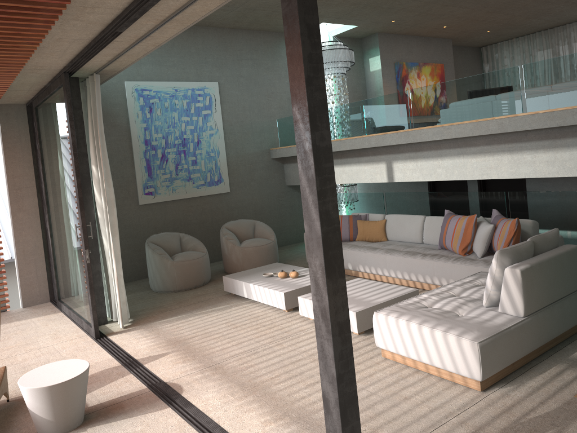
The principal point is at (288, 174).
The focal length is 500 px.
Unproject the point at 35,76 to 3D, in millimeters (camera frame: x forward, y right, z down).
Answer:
(5573, -2835, -1099)

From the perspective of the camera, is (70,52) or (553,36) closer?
(70,52)

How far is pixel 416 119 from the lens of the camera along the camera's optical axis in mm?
7140

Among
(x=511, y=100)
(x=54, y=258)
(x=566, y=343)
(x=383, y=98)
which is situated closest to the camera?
(x=566, y=343)

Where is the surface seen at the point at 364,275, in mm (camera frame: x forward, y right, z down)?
(6755, 1036, 1366)

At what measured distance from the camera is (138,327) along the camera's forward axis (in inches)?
225

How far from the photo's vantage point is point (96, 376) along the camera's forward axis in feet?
14.6

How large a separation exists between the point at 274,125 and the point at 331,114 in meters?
1.70

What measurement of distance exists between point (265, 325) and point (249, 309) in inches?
26.3

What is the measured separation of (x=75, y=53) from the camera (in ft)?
15.7

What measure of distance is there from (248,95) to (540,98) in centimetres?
540

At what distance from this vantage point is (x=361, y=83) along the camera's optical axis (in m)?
11.4

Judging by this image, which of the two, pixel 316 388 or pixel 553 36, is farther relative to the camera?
pixel 553 36

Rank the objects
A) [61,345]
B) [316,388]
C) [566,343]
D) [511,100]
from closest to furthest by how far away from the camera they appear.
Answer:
1. [316,388]
2. [566,343]
3. [61,345]
4. [511,100]

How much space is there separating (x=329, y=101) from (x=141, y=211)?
4.33 m

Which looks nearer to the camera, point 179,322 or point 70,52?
point 70,52

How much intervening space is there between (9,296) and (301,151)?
31.9 feet

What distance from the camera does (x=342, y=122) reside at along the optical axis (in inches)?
331

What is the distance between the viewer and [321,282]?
2.34m

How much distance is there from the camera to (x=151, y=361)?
15.2ft

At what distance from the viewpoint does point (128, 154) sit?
8.21 meters

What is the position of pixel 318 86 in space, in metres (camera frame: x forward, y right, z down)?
(2.32, 0.14, -0.41)

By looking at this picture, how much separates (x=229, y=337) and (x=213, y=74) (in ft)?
18.0
